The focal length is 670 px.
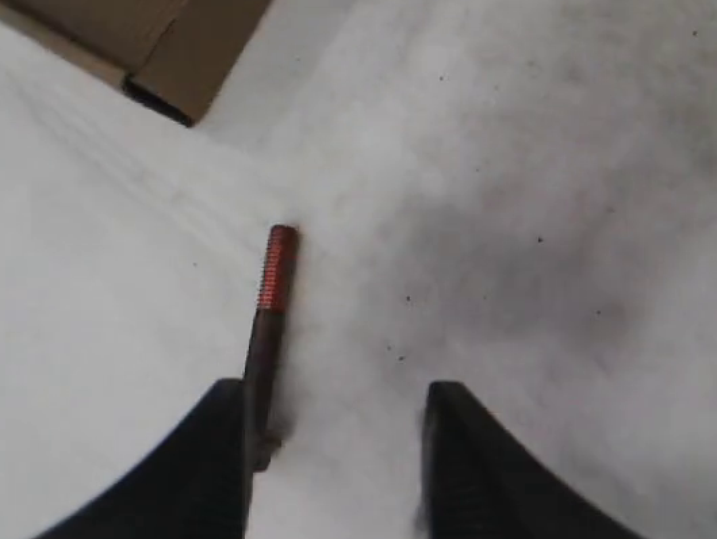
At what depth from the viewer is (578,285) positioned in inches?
7.29

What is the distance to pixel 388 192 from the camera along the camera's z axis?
203mm

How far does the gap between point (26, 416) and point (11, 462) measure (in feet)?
0.05

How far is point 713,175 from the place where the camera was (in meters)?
0.18

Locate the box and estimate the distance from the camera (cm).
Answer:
(175, 54), 19.2 cm

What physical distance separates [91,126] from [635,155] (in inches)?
7.11

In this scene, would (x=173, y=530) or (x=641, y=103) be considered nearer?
(x=173, y=530)

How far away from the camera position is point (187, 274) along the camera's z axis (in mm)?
220

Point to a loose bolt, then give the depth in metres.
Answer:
(265, 316), 0.201 metres

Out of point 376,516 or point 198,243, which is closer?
point 376,516

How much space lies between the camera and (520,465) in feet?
0.29

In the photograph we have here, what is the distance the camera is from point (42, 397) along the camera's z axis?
0.758ft

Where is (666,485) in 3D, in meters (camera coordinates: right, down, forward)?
(0.077, 0.054, 0.174)

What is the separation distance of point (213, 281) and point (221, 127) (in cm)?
5.2

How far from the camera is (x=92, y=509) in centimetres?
7.5

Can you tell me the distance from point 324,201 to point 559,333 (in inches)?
3.13

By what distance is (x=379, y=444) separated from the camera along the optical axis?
19.6 centimetres

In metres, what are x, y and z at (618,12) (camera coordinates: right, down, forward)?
(0.073, -0.072, 0.190)

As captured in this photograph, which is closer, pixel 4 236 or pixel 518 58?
pixel 518 58
